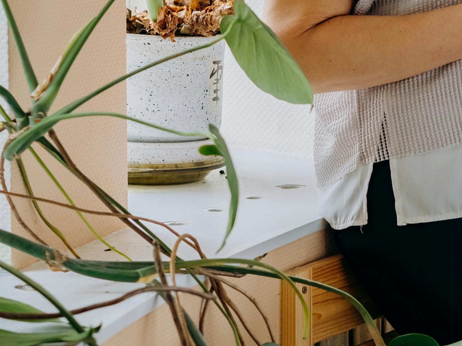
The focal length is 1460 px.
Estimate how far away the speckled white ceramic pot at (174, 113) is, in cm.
179.9
